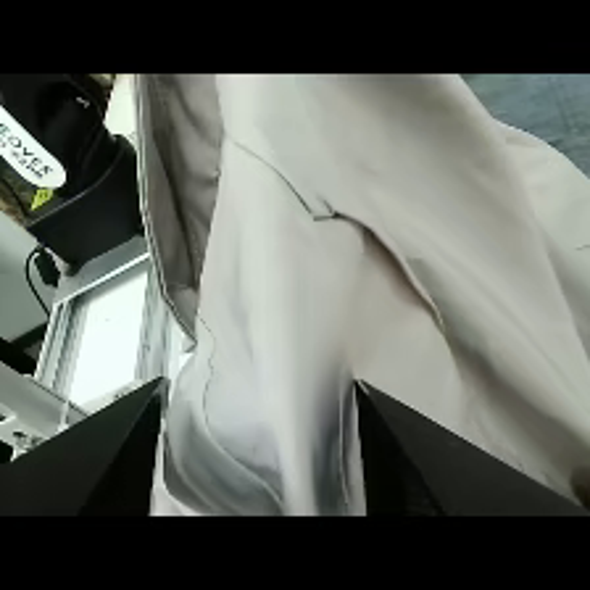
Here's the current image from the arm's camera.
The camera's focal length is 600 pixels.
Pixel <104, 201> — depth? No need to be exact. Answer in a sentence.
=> Pixel <104, 201> has a depth from the camera of 641 mm.
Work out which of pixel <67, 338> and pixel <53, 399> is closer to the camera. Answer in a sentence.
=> Of pixel <67, 338> and pixel <53, 399>, the one in front from the camera's view is pixel <53, 399>.
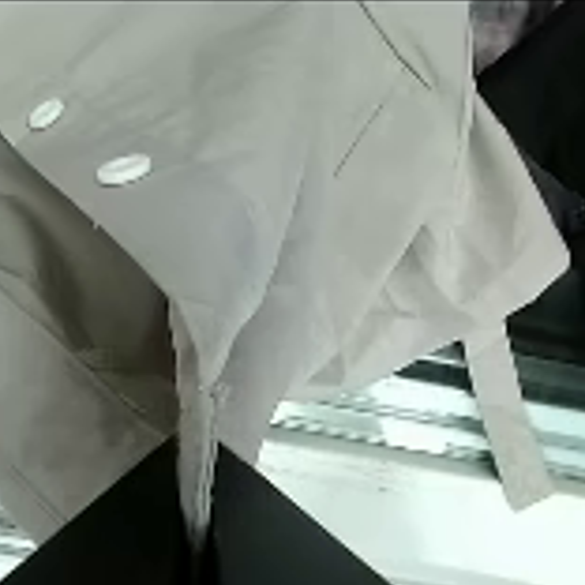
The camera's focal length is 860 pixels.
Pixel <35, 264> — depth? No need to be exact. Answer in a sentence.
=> Pixel <35, 264> has a depth from the camera of 326 mm.
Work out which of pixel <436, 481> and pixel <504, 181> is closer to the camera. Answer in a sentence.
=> Of pixel <436, 481> and pixel <504, 181>, the one in front from the camera's view is pixel <504, 181>.
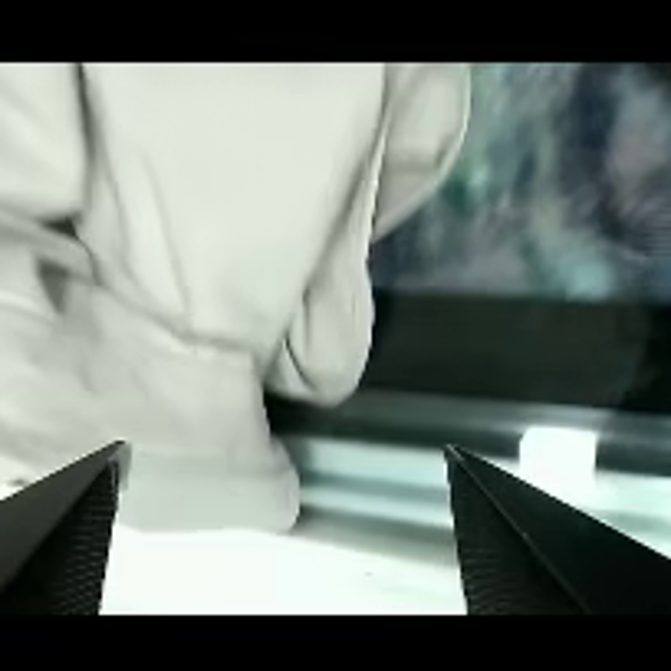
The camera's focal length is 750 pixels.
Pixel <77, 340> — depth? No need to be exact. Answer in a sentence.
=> Pixel <77, 340> has a depth from the camera of 291 mm.
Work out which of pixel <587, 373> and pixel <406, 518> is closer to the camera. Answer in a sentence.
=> Of pixel <587, 373> and pixel <406, 518>, the one in front from the camera's view is pixel <587, 373>.
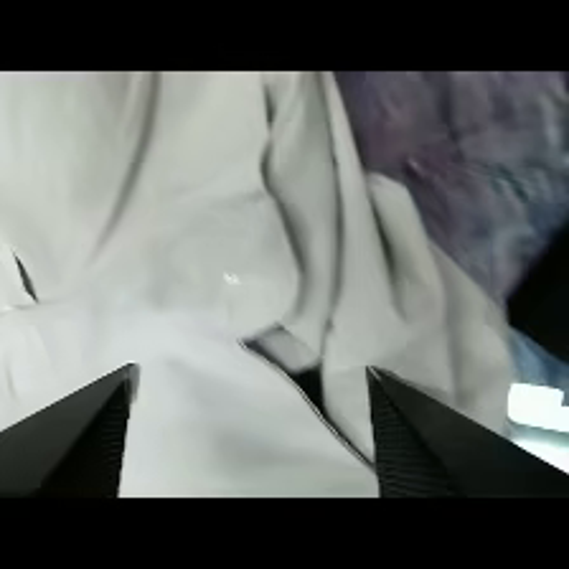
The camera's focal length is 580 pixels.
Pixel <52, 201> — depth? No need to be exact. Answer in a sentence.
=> Pixel <52, 201> has a depth from the camera of 230 mm.
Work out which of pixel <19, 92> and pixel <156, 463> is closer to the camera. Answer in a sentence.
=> Of pixel <19, 92> and pixel <156, 463>, the one in front from the camera's view is pixel <19, 92>.
